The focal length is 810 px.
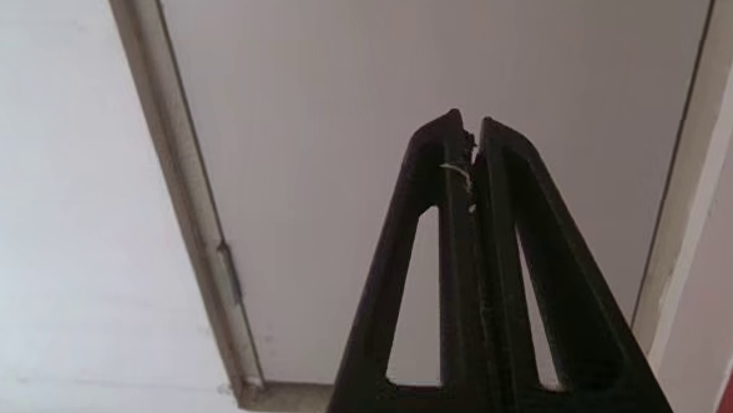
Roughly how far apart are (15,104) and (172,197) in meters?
0.184

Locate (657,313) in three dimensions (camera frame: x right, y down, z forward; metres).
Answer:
(0.358, 0.130, 0.975)

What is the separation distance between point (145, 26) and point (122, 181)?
18.9cm

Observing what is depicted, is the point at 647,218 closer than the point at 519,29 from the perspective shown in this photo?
No

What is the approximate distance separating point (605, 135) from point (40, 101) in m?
0.569

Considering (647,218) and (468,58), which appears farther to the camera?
(647,218)

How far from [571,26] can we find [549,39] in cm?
2.4

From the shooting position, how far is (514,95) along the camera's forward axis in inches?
30.80

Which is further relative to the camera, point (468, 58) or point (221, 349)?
point (221, 349)

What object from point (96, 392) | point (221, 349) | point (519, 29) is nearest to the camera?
point (519, 29)

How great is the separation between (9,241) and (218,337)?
0.283 metres

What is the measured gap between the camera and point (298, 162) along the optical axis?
876 millimetres

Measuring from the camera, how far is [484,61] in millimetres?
758

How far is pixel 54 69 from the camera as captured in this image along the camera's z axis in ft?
2.576

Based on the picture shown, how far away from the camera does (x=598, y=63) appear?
2.451ft

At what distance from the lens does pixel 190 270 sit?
974mm

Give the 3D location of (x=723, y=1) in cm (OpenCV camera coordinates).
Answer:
(31.6, -18.1, 68.9)

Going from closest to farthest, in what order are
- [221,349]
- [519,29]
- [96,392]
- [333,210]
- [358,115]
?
[519,29]
[358,115]
[333,210]
[221,349]
[96,392]

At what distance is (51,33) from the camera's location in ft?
2.476

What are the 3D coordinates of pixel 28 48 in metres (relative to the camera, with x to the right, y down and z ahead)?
(-0.319, -0.151, 0.769)

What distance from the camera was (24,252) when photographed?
987mm

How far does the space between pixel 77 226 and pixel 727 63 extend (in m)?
0.717

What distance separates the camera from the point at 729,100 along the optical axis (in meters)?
0.740
